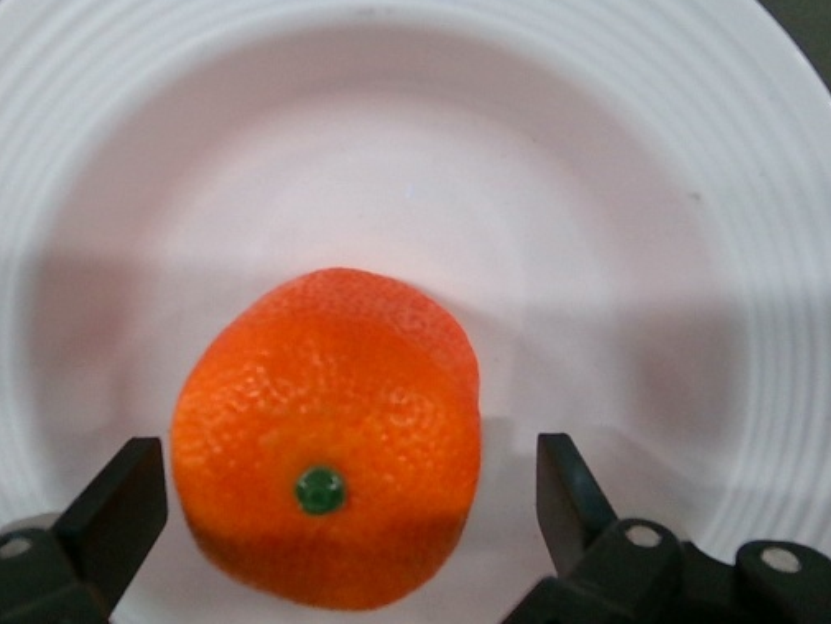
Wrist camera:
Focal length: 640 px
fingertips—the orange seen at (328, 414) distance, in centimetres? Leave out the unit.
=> 5.8
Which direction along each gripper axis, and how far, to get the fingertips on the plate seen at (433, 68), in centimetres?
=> 1.9 to the right; 10.1 up; 1.5 back
